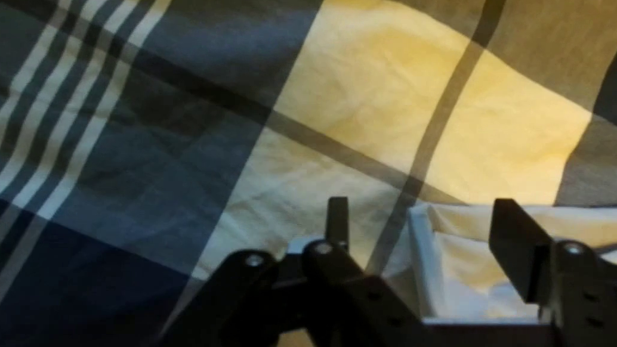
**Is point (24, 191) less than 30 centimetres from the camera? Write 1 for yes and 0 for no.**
1

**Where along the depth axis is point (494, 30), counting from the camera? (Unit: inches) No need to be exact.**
9 inches

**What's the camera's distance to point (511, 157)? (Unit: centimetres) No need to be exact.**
22 centimetres

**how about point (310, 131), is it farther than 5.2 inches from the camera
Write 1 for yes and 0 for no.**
1

